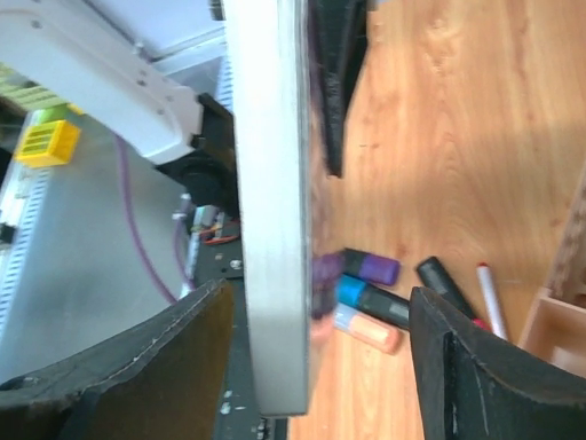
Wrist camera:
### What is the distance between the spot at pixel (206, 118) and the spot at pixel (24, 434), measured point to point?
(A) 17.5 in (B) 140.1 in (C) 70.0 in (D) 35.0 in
(A) 17.5 in

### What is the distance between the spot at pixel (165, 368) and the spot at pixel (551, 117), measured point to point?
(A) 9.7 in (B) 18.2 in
(B) 18.2 in

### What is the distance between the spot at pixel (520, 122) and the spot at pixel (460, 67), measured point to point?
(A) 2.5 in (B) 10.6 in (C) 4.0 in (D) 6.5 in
(C) 4.0 in

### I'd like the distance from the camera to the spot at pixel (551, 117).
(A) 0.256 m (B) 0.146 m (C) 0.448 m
(C) 0.448 m

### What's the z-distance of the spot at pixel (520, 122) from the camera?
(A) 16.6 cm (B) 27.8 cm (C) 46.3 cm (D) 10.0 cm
(C) 46.3 cm

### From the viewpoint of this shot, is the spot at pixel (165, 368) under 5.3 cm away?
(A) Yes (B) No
(B) No

